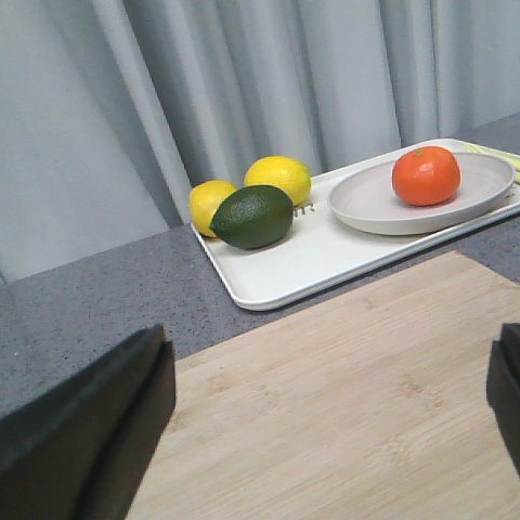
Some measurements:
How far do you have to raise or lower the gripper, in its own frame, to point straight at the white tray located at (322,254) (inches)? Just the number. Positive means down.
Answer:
+5
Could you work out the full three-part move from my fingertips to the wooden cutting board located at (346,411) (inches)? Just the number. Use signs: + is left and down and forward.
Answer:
[+0, +5, +6]
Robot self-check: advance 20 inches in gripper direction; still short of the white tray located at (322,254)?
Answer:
no
